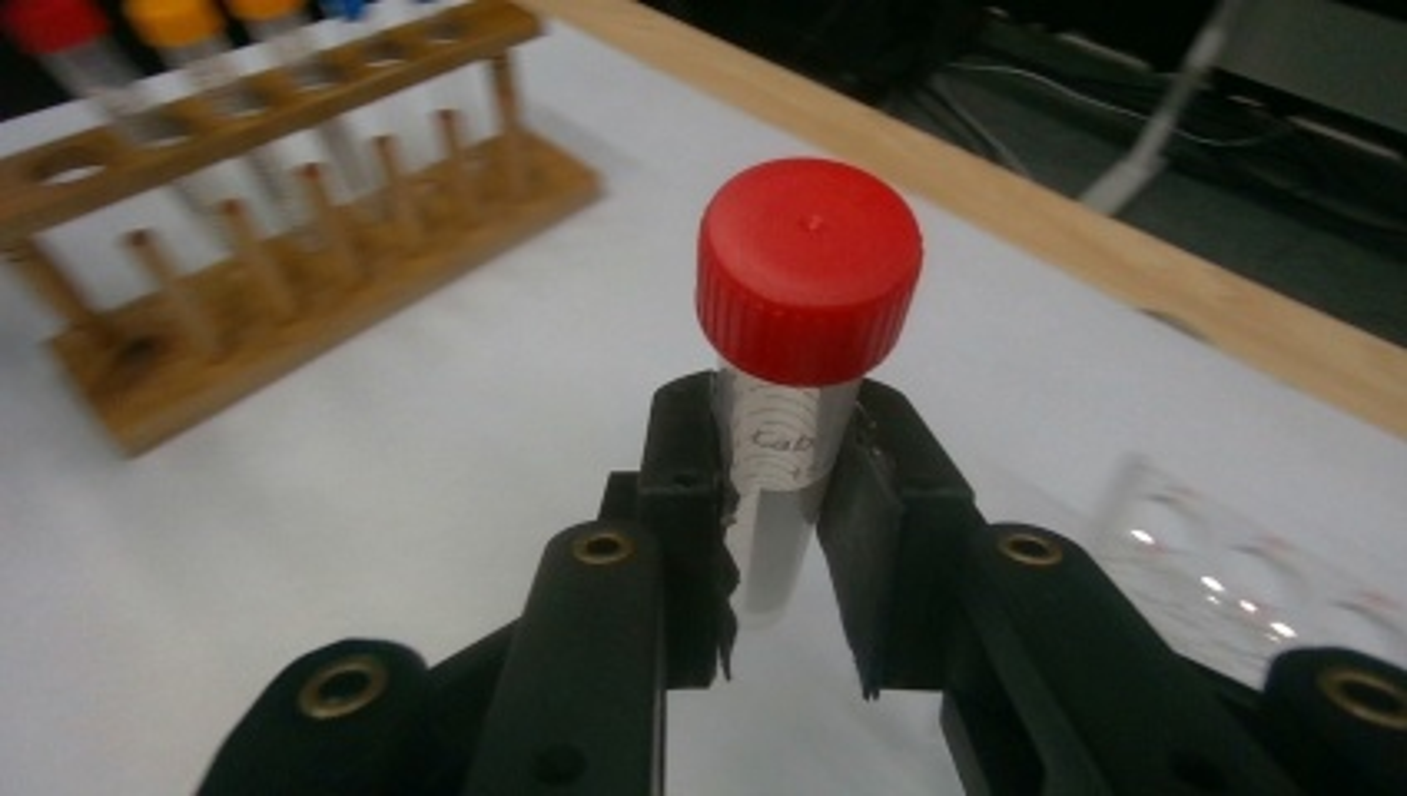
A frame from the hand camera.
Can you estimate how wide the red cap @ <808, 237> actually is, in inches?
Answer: 0.7 inches.
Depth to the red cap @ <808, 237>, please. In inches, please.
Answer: 2.4 inches.
